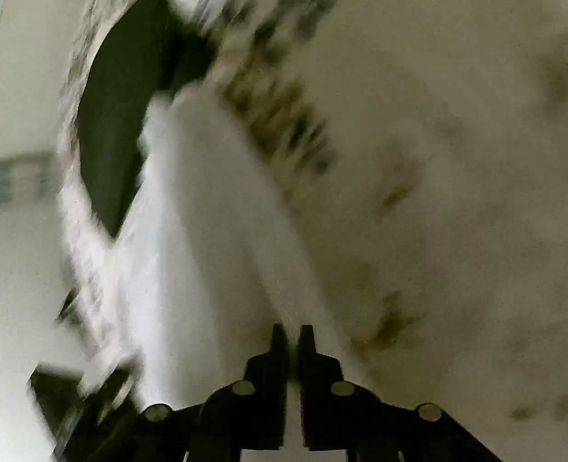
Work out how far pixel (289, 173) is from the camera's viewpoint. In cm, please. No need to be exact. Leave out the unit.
17

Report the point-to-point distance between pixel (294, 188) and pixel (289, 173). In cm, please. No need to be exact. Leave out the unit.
1

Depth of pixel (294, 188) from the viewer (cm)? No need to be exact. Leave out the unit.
17

